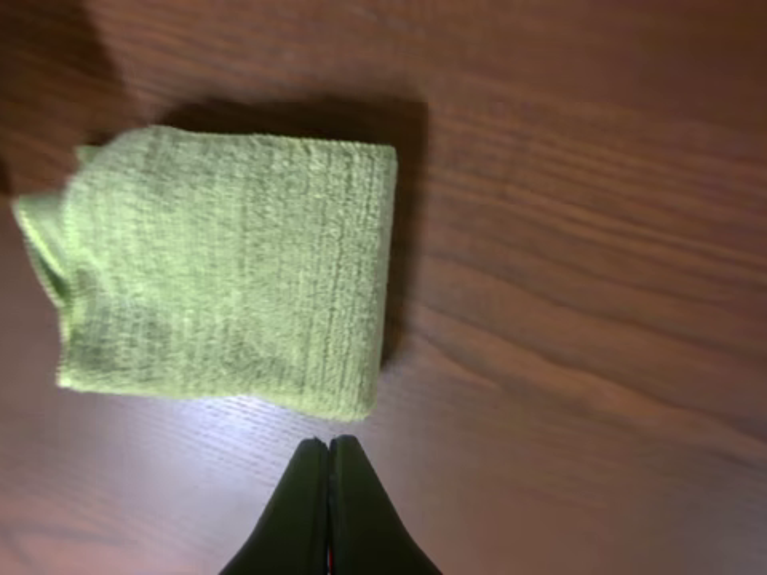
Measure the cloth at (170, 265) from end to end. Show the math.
Actual span ≈ 16.0 cm
Opposite edges: (28, 253), (383, 284)
Apparent span = sqrt((383 - 28)^2 + (284 - 253)^2) = 356 px
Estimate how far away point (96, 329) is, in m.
0.233
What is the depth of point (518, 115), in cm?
20.8
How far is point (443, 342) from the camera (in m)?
0.243
